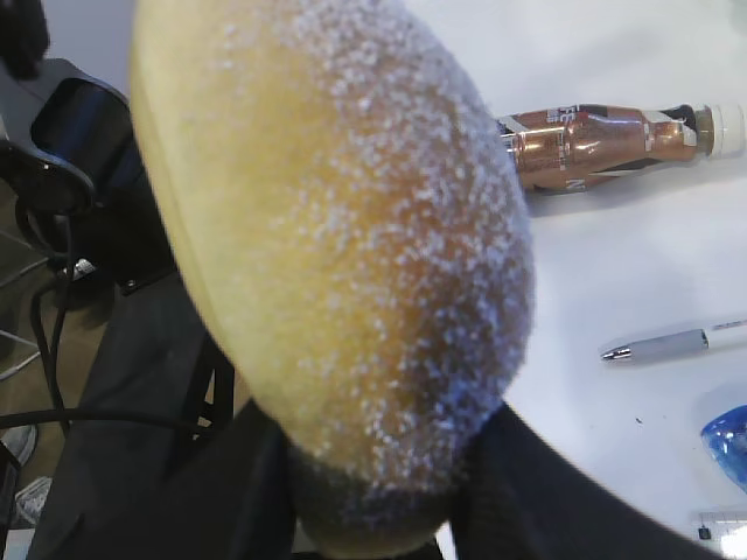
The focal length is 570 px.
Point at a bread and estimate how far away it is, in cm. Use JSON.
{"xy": [333, 177], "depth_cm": 7.5}
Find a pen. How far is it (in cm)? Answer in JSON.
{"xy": [696, 341], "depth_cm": 32.2}
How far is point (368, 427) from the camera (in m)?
0.08
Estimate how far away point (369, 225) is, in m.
0.07
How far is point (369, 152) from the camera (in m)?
0.07
